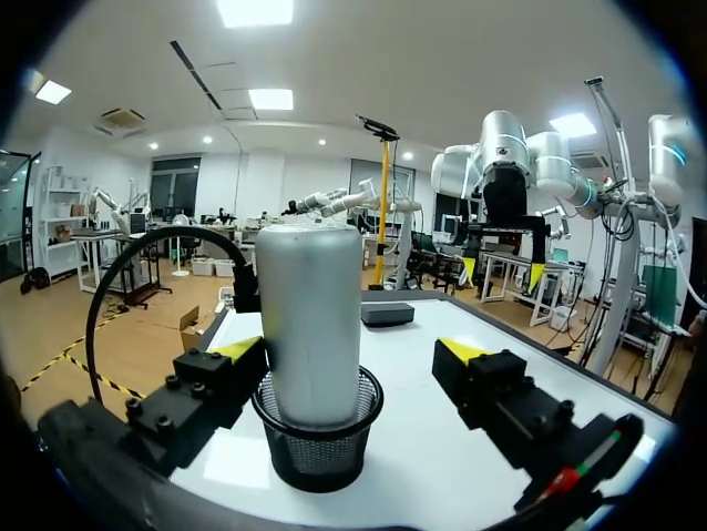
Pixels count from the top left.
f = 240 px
* **viewer distance to pixel (522, 265):** 2.43 m
* **direct distance pixel (178, 112)–pixel (298, 194):** 3.16 m
* **est. distance pixel (174, 153) to pixel (522, 265):** 7.21 m
* **pixel (511, 176) z-depth:** 0.25 m
* **pixel (511, 176)–pixel (437, 428) distance:** 0.33 m
* **pixel (178, 112) vs pixel (226, 180) nearer:** Pixel (178, 112)
* **lens-to-pixel (174, 153) distance:** 3.95 m
